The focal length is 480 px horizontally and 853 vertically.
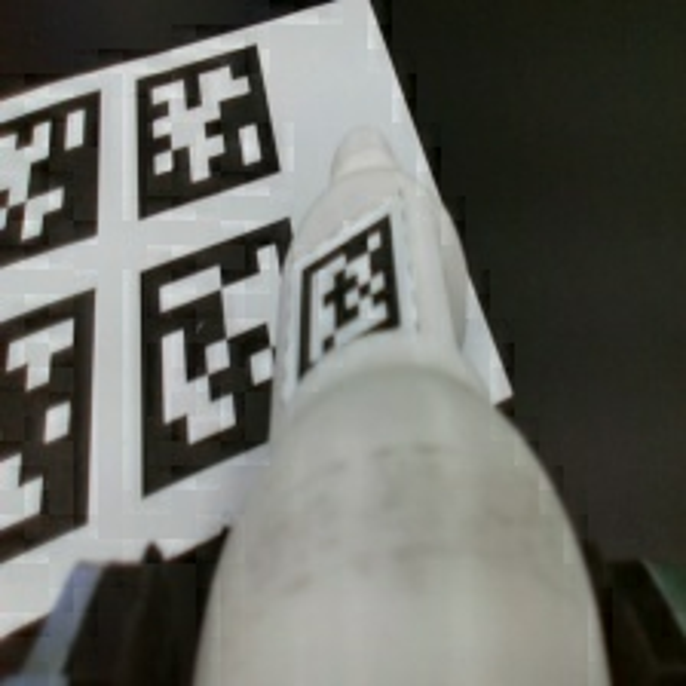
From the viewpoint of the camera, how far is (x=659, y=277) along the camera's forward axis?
149 millimetres

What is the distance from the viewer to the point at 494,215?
0.160 metres

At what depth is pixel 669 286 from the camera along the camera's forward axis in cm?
14.7

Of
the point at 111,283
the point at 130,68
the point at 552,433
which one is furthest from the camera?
the point at 130,68

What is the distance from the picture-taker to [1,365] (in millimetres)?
139

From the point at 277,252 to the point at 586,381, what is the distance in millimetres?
93

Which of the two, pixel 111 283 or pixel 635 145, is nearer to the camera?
pixel 111 283

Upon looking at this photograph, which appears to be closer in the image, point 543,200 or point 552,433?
point 552,433

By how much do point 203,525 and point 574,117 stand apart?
0.495 ft

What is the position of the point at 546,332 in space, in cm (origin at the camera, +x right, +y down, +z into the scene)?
(5.8, -0.1, 14.1)

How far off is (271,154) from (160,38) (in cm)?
6.7

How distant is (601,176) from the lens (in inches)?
6.55

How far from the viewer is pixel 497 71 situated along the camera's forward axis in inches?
7.49

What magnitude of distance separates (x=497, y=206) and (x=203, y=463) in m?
0.104

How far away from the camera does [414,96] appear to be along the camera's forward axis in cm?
18.5

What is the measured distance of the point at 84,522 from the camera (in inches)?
4.73

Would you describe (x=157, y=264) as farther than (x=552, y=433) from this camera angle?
Yes

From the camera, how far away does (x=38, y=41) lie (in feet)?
0.664

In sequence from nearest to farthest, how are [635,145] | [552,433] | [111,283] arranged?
[552,433] → [111,283] → [635,145]

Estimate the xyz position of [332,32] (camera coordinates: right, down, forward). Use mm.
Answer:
(-6, -71, 201)

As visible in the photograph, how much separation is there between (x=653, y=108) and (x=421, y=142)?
0.088 m

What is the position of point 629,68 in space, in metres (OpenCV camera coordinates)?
(0.110, -0.059, 0.190)

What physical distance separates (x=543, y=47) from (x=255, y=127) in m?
0.117
